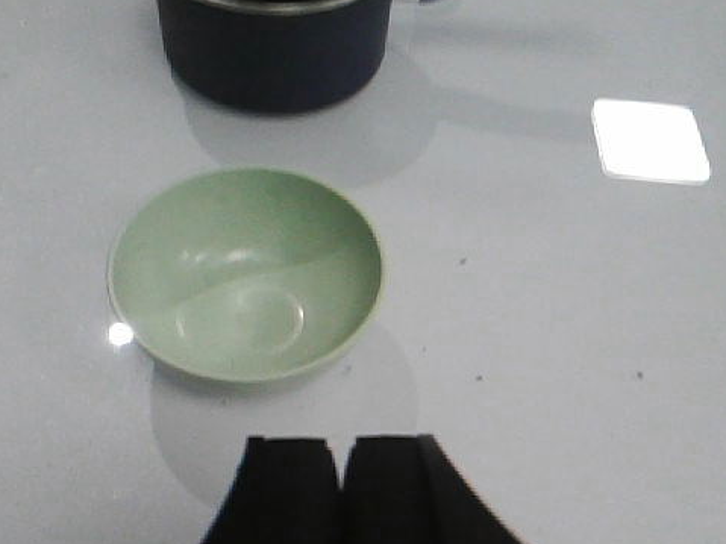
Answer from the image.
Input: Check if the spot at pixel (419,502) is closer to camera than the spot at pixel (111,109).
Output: yes
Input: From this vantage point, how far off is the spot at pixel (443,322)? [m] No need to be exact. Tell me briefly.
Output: Depth: 0.42 meters.
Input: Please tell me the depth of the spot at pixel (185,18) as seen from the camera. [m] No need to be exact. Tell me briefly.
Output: Looks like 0.47 meters.
